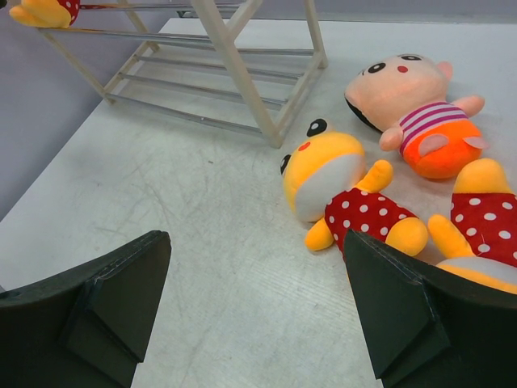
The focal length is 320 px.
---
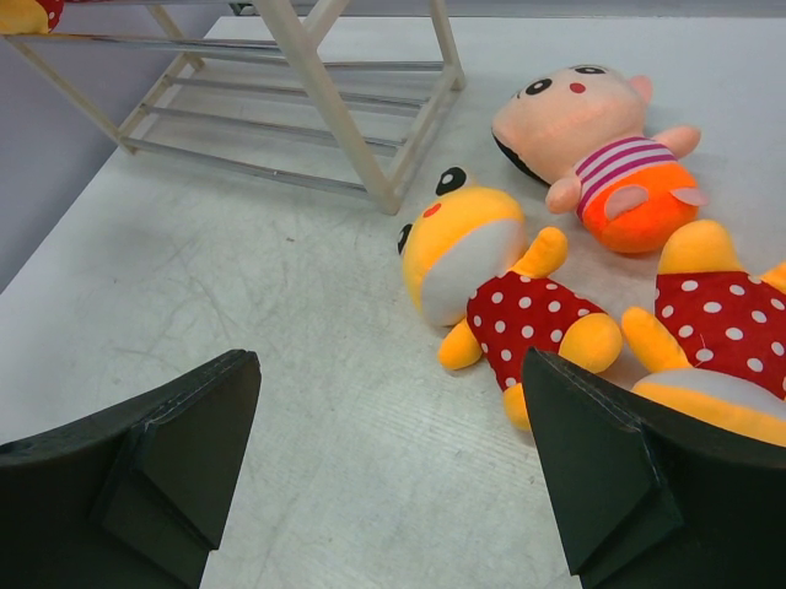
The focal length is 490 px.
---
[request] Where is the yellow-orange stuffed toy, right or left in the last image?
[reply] right
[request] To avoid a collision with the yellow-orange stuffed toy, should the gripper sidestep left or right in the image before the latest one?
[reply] left
